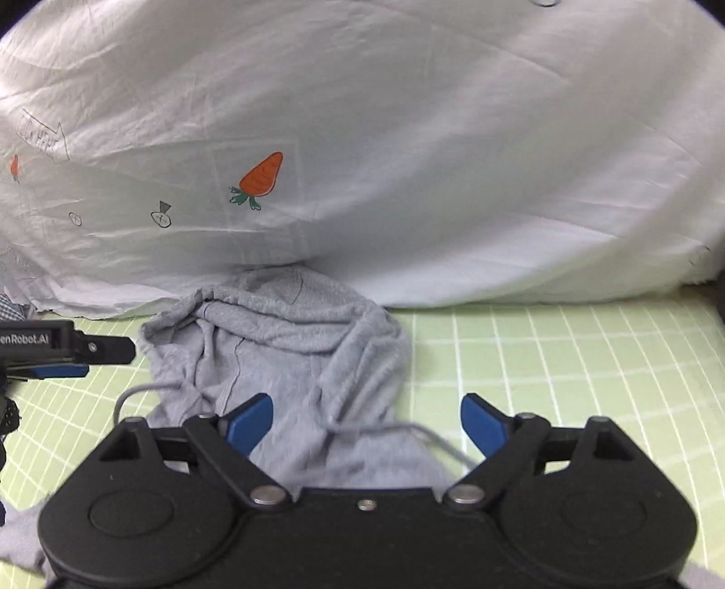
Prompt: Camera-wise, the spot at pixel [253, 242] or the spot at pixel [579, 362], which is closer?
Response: The spot at pixel [579, 362] is nearer the lens.

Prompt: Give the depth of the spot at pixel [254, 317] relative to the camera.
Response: Roughly 332 millimeters from the viewpoint.

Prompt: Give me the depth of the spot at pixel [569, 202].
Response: 234 millimeters from the camera.

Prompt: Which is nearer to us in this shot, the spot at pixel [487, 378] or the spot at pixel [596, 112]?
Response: Should be the spot at pixel [596, 112].

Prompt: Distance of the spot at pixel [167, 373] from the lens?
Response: Roughly 270 millimeters.

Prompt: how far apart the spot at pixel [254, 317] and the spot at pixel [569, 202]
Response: That's roughly 314 millimeters.

